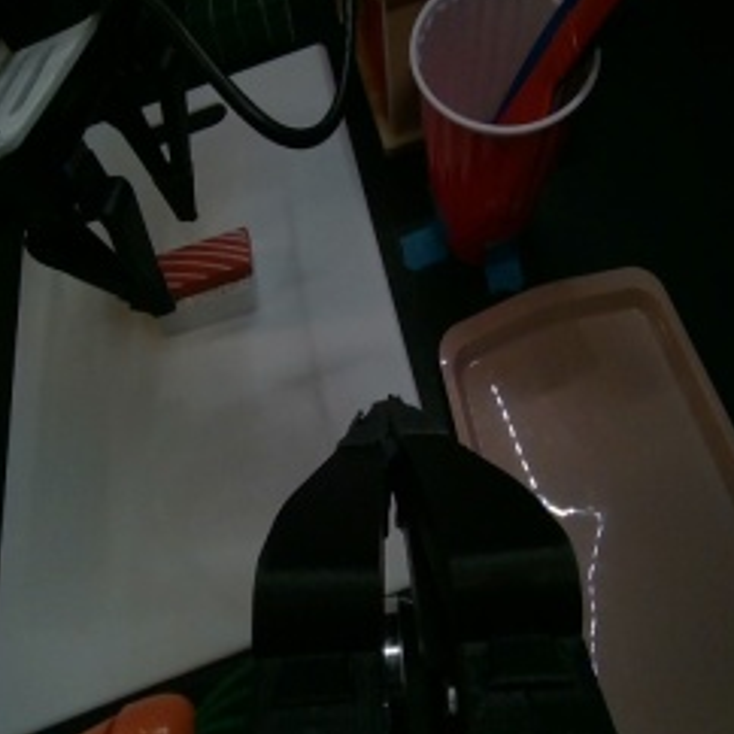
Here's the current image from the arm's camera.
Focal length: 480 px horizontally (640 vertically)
### At which pixel can you see a pinkish tray, and how far away, in cm? Not visible? Then just say 'n/a'.
(599,438), 26.4cm

### Work out how far the sushi is from the camera's viewpoint. Tell me briefly. Not visible? Then just say 'n/a'.
The depth is 30.3cm.

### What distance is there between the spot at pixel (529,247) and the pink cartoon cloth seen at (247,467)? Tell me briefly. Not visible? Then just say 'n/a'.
n/a

